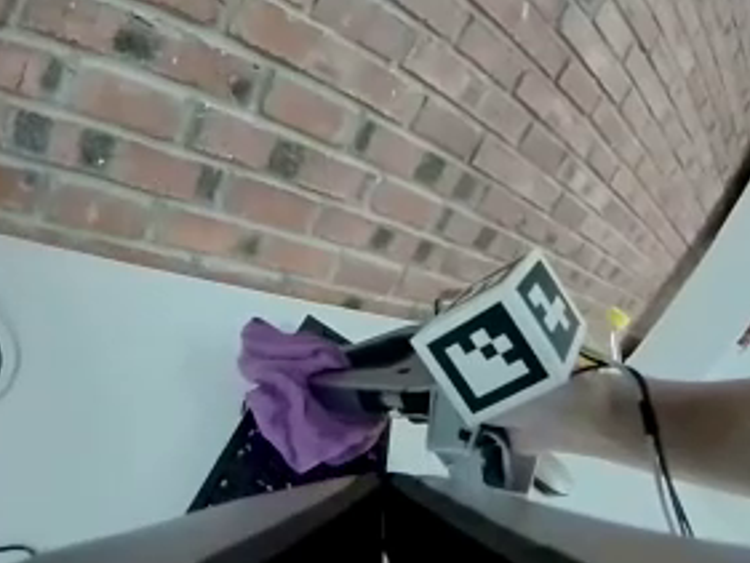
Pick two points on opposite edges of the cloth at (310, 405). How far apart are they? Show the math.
Physical size ≈ 13.3 cm
Edges: (258, 319), (344, 460)
Size in the image = √((344 - 258)² + (460 - 319)²) = 165 px
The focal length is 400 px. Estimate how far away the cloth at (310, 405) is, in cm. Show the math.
Depth = focal length · physical size / size in the image = 400 · 13.3 / 165 = 32.2 cm
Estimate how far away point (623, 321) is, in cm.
48.4
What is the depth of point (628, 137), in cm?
71.3
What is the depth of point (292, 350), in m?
0.315
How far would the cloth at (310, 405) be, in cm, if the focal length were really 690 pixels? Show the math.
Depth = focal length · physical size / size in the image = 690 · 13.3 / 165 = 55.6 cm
